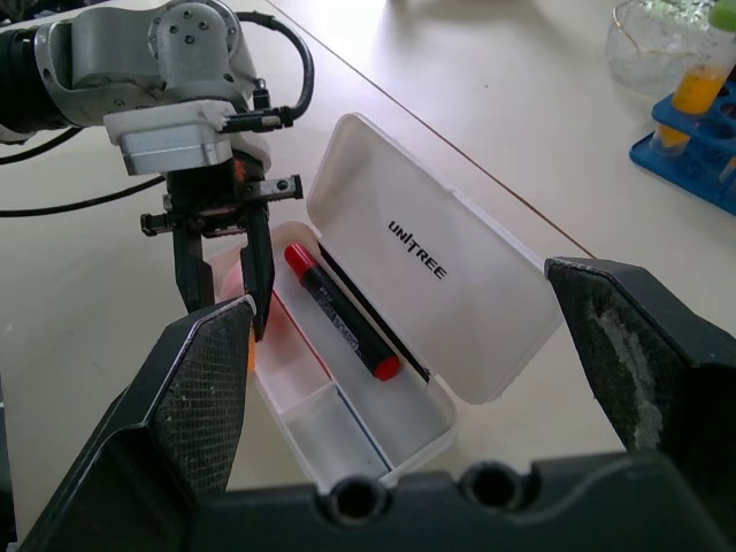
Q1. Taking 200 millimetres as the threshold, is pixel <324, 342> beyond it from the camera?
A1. Yes.

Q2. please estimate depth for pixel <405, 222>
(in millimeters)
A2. 284

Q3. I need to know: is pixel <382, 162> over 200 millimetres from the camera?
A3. Yes.

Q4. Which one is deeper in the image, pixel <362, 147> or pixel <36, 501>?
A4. pixel <362, 147>

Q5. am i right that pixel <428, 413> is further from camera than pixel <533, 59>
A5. No.

